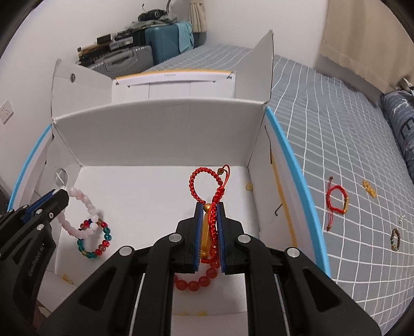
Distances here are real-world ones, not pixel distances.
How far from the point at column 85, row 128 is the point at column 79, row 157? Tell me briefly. Around 85 mm, point to point.
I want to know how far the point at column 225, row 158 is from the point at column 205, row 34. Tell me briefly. Roughly 1233 mm.
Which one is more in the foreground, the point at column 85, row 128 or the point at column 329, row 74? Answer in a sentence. The point at column 85, row 128 is closer to the camera.
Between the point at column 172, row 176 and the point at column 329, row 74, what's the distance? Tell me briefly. Estimated: 1191 mm.
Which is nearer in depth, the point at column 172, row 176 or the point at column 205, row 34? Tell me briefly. The point at column 172, row 176.
